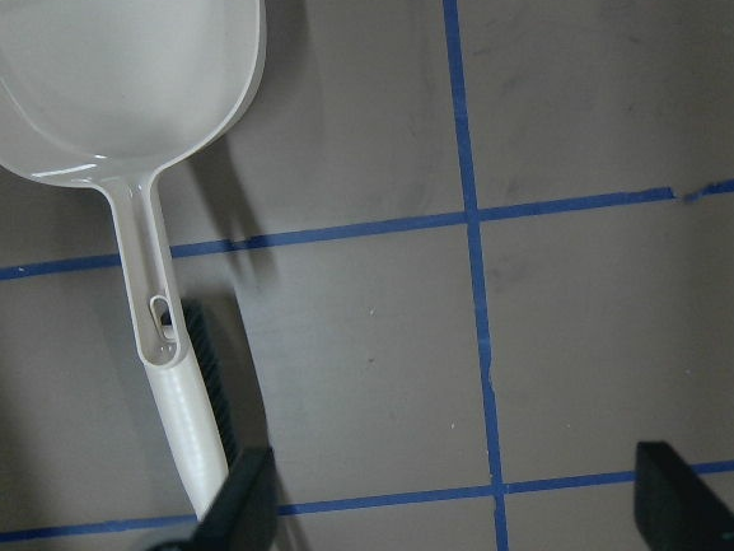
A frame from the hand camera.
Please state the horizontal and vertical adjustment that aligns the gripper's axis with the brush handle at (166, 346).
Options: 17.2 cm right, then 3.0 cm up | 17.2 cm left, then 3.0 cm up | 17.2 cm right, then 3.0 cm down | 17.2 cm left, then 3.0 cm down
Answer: 17.2 cm left, then 3.0 cm down
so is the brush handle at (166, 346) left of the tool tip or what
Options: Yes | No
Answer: Yes
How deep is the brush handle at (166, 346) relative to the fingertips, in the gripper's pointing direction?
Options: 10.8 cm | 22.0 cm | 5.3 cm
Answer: 22.0 cm
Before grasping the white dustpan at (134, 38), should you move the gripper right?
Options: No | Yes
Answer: No
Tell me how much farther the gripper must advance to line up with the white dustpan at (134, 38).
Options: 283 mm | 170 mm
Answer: 283 mm
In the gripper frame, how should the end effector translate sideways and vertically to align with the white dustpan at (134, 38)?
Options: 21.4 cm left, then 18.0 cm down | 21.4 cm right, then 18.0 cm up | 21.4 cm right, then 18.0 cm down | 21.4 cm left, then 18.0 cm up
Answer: 21.4 cm left, then 18.0 cm up
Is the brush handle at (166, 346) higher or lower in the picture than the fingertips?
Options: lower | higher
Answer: higher
